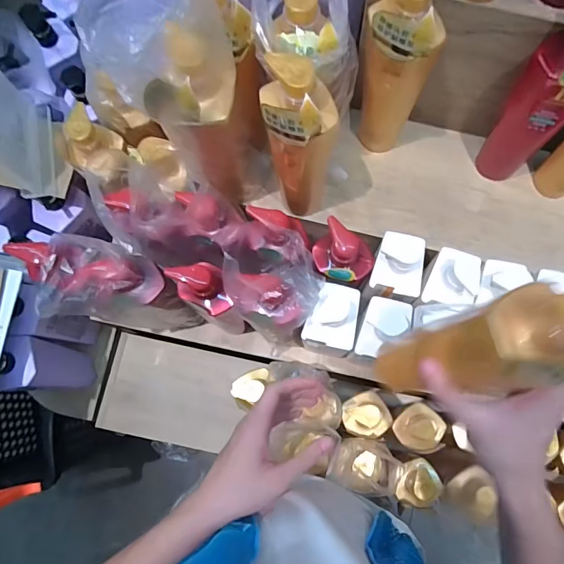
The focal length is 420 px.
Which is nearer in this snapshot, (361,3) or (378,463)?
(361,3)

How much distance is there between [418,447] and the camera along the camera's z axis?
59.4 centimetres

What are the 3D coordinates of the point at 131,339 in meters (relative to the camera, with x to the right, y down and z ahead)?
(-0.306, 0.125, 0.883)

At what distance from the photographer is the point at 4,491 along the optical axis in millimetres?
889

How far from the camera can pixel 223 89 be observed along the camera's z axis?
470 mm

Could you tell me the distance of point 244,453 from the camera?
387 millimetres

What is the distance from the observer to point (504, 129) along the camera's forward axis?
57.5 centimetres

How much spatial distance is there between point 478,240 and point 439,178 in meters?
0.114

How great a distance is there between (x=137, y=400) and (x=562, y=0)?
0.896 metres

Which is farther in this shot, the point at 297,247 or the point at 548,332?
the point at 297,247

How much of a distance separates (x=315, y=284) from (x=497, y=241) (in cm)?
32.2

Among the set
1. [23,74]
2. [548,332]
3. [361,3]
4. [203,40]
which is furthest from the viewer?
[23,74]

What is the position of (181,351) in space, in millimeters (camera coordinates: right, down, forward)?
(-201, 149, 865)

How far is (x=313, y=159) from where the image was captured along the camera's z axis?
1.846 ft

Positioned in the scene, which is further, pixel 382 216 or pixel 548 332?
pixel 382 216

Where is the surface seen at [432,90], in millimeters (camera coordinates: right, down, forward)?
(206, -252, 598)

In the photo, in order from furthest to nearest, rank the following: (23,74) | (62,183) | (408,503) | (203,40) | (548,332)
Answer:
1. (23,74)
2. (62,183)
3. (408,503)
4. (203,40)
5. (548,332)

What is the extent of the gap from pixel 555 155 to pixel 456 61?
199 millimetres

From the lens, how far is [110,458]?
149.7cm

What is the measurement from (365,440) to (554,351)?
1.235ft

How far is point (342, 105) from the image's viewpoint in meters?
0.538

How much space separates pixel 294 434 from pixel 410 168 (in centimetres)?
44.3

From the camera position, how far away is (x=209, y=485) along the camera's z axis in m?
0.378
